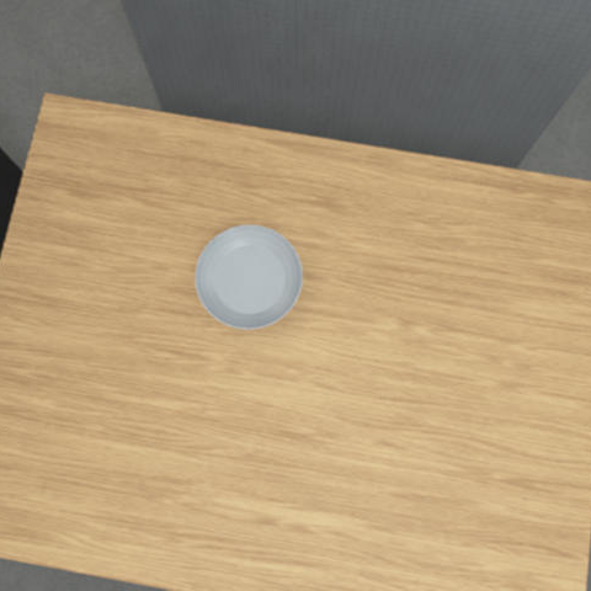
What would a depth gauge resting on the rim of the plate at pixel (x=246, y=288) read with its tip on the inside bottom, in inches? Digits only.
0.6
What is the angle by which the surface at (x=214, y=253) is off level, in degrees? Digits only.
33
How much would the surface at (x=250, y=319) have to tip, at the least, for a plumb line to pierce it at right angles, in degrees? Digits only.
31
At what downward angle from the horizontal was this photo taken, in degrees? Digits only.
77
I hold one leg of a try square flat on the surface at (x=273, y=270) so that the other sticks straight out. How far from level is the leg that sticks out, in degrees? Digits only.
90
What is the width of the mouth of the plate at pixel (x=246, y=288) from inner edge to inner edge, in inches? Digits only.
5.3
